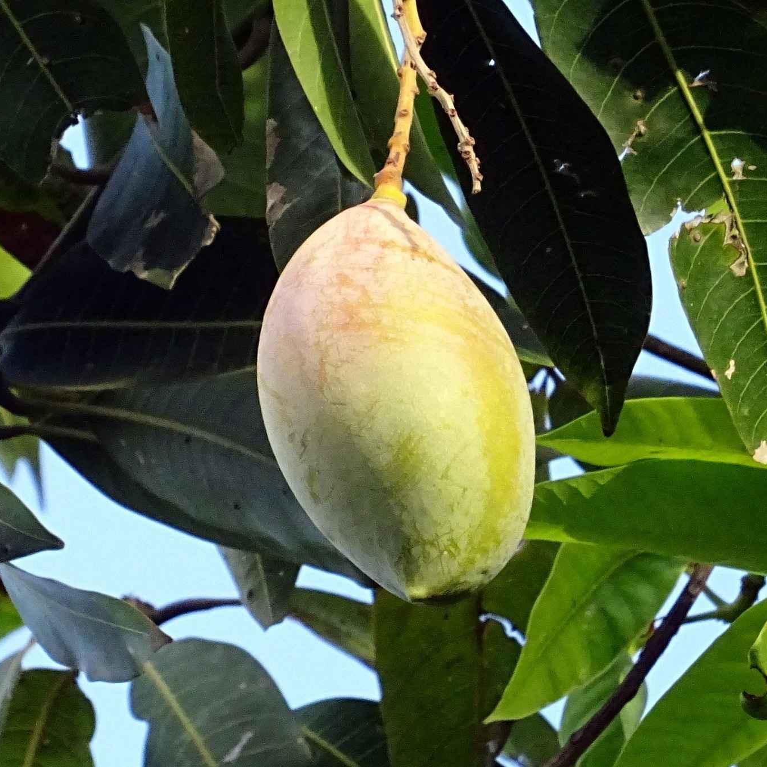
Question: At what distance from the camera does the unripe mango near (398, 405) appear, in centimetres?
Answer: Looks like 46.3 cm.

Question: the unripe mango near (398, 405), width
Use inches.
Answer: Roughly 2.7 in.

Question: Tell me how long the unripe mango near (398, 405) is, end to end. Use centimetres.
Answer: 10.6 cm, roughly.

